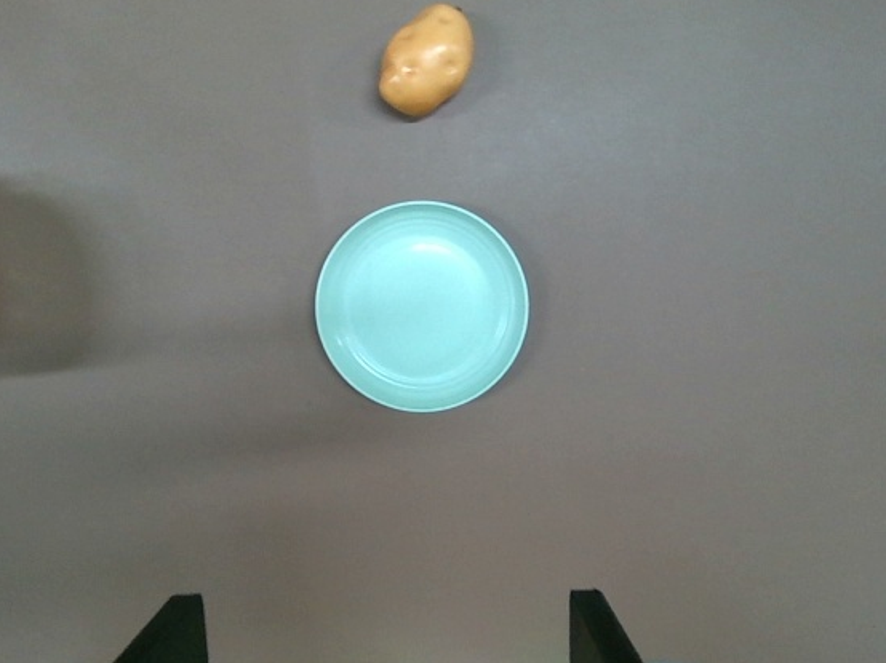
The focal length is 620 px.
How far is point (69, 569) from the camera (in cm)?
65.5
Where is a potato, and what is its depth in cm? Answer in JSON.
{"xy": [426, 61], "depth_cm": 49.9}
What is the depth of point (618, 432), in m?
0.625
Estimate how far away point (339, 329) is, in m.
0.584
